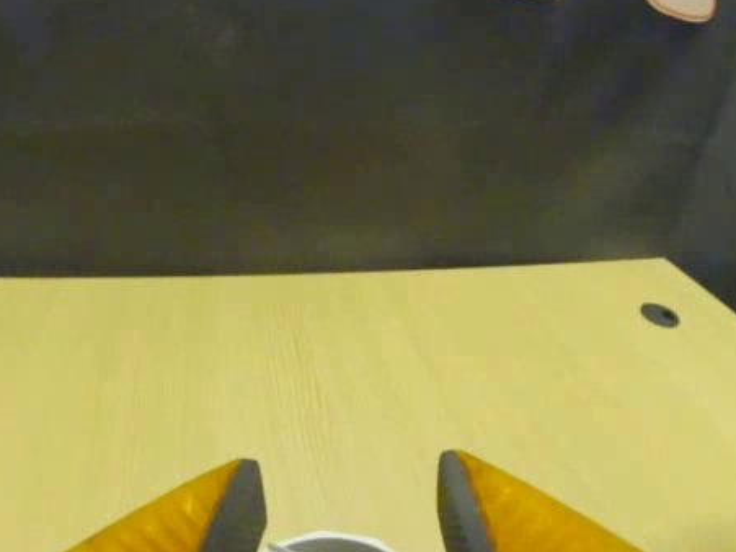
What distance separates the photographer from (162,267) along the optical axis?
23.79 inches

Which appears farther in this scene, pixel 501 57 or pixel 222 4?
pixel 501 57

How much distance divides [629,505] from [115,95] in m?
0.671

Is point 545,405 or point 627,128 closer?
point 545,405

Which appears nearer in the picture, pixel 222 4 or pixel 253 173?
pixel 222 4

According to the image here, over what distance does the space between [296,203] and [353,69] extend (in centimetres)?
19.1

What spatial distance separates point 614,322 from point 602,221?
0.216 m

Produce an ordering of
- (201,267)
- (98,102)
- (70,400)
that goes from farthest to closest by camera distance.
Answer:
(201,267) → (98,102) → (70,400)

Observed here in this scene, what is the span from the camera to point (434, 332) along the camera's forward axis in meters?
0.568

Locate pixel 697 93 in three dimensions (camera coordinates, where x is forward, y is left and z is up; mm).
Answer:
(679, -542, 326)

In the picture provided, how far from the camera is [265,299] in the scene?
594 millimetres

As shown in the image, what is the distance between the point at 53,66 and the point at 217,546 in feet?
1.867

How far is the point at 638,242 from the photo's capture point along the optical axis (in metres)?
0.797

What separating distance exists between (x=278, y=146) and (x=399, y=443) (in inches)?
15.03

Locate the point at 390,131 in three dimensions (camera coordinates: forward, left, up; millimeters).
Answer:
(594, -28, 193)

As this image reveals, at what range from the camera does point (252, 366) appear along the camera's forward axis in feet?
1.577

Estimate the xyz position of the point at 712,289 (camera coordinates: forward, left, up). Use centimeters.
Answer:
(86.4, -67.4, -4.1)

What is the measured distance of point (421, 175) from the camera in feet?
2.078

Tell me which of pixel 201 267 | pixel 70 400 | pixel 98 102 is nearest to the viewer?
pixel 70 400

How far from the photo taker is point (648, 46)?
617mm

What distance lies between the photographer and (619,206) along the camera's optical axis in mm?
746

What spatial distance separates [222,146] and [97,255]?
21.8 centimetres

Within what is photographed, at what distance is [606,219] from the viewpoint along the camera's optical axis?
0.752 metres
